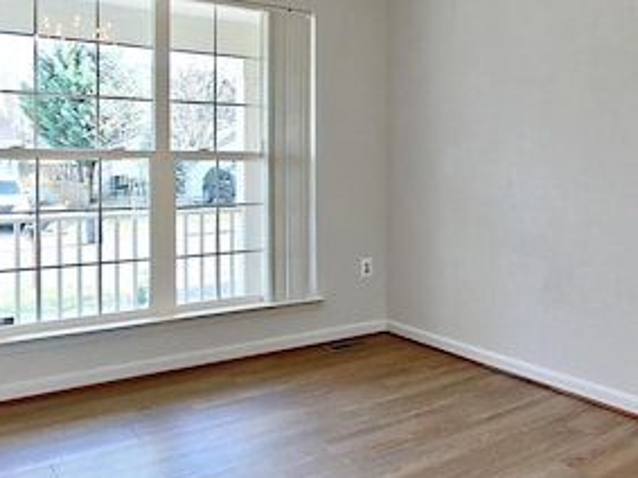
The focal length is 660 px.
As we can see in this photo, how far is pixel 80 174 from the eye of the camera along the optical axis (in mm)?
3770

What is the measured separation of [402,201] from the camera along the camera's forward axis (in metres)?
4.42

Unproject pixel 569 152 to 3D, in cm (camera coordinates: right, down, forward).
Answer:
(127, -44, 316)

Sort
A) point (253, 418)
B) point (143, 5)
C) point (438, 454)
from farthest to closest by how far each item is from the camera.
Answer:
point (143, 5) > point (253, 418) > point (438, 454)

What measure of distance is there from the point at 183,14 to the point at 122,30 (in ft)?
1.14

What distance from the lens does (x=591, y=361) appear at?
3.12m

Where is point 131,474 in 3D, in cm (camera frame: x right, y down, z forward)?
(-67, 87, 273)

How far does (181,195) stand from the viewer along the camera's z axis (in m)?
4.03

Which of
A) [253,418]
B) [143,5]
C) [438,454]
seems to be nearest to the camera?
[438,454]

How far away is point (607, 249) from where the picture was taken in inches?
118

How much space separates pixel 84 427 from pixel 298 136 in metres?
2.00

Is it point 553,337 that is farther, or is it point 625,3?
point 553,337

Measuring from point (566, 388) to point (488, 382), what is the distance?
43 centimetres

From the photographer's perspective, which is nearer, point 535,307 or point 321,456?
point 321,456

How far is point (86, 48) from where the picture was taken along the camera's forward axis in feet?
12.2

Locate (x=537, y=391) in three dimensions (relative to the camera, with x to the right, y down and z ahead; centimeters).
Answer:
(114, 78, 332)

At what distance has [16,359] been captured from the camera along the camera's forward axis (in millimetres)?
3649

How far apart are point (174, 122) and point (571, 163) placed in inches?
88.1

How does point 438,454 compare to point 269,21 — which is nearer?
point 438,454

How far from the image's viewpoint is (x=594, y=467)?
247cm

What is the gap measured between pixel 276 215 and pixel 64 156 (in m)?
1.20

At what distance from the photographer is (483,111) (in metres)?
3.70

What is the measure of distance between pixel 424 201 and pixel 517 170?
2.73 feet
